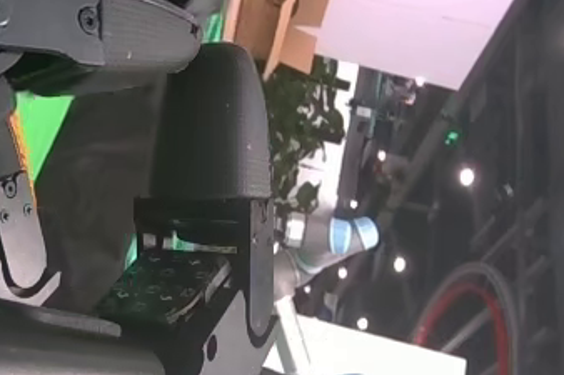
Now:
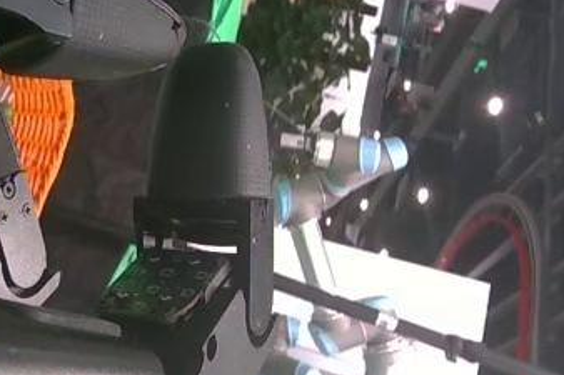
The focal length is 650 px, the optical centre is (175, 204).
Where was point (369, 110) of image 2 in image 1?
[345, 180]
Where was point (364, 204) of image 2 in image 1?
[342, 272]
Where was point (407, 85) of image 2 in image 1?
[382, 156]
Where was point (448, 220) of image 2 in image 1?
[423, 291]
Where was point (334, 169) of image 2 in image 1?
[305, 248]
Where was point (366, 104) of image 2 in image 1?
[342, 174]
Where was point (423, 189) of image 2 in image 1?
[399, 258]
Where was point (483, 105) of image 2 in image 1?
[455, 176]
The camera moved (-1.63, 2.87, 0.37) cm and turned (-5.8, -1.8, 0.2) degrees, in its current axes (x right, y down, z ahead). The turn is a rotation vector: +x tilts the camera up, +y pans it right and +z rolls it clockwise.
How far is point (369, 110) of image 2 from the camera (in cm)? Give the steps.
Same point in image 1: (345, 180)
Lens distortion: small
Corrected for the turn = (345, 180) rotated by (5.8, 1.8, -0.2) degrees = (368, 112)
Disparity in y = 112 − 110 = 2 px, too small to triangulate
Depth by eye ≈ 581.8 cm
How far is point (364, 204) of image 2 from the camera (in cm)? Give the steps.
Same point in image 1: (342, 272)
Lens distortion: small
Corrected for the turn = (342, 272) rotated by (5.8, 1.8, -0.2) degrees = (363, 206)
Disparity in y = 206 − 204 = 2 px, too small to triangulate
Depth by eye ≈ 578.9 cm
